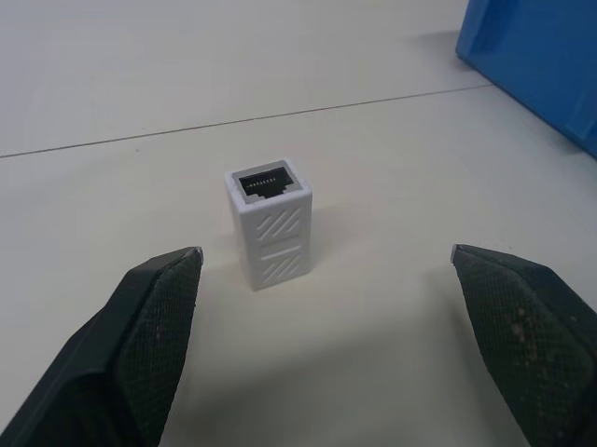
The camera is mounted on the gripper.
the spot at (548, 343) camera range: 62 millimeters
the spot at (278, 209) observed depth: 96 millimeters
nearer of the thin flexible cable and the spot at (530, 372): not visible
pixel of the white coupler: (271, 223)
